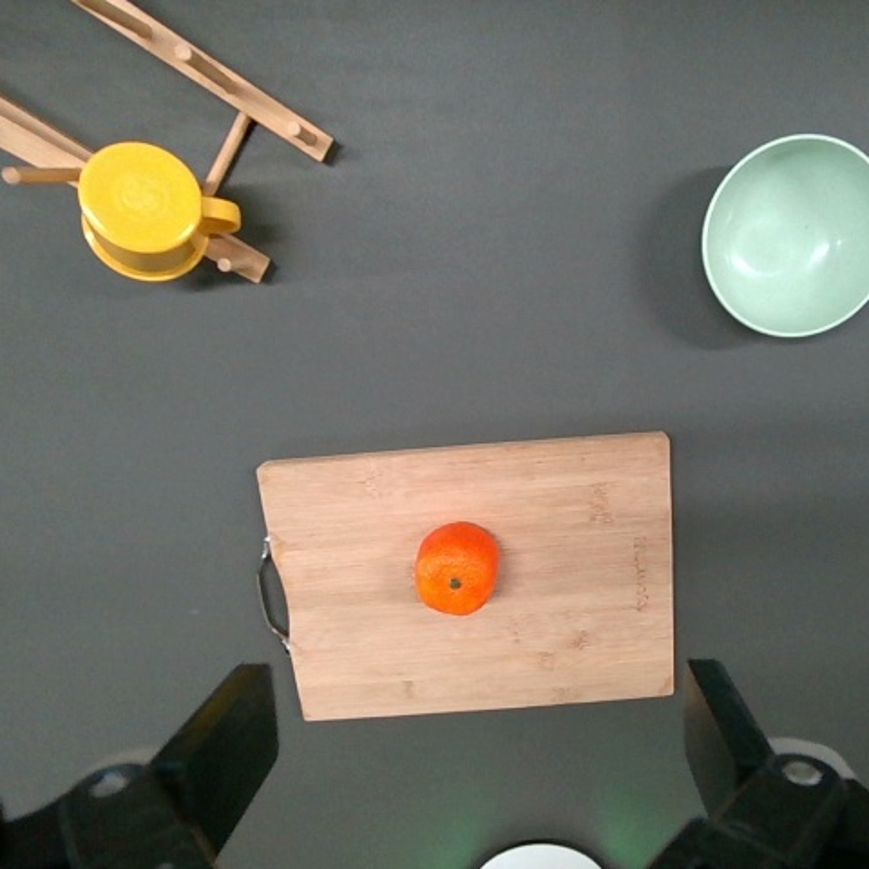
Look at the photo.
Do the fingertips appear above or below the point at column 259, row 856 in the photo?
above
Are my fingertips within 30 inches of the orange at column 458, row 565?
yes
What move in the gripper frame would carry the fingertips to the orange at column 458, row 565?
1.6 inches to the left; 2.4 inches down; 14.0 inches forward
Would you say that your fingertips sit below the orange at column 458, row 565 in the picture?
yes
